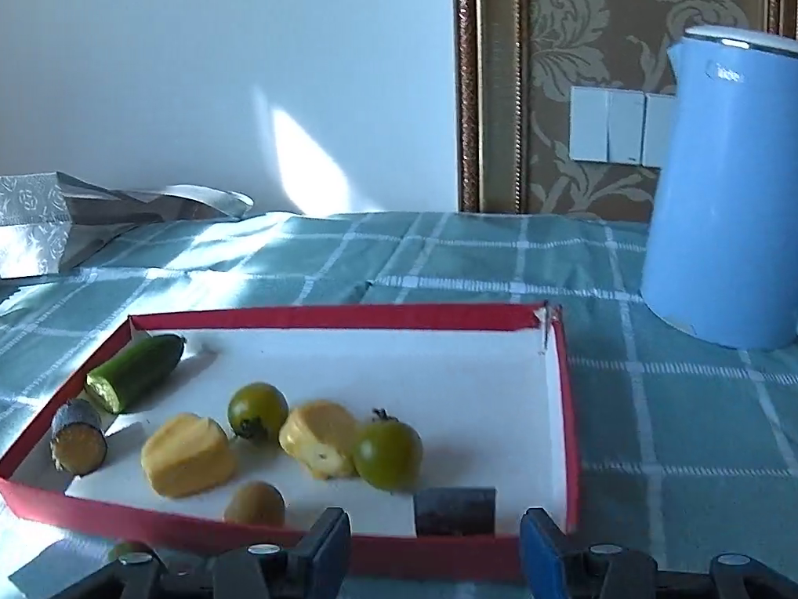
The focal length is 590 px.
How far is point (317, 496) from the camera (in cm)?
29.4
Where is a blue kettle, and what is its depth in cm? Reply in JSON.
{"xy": [738, 256], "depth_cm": 37.9}
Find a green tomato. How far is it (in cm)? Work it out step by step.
Location: (390, 448)
Opposite edges: (358, 437), (418, 471)
Size in pixels = sqrt((418 - 358)^2 + (471 - 437)^2) = 69 px
Real size ≈ 3.4 cm
Depth = focal length * real size / size in pixels = 590 * 3.4 / 69 = 29.1 cm
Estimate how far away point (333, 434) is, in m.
0.301
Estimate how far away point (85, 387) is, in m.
0.352
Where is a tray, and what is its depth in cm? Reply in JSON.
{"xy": [477, 377], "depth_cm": 37.1}
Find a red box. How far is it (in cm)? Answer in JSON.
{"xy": [399, 328], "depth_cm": 39.5}
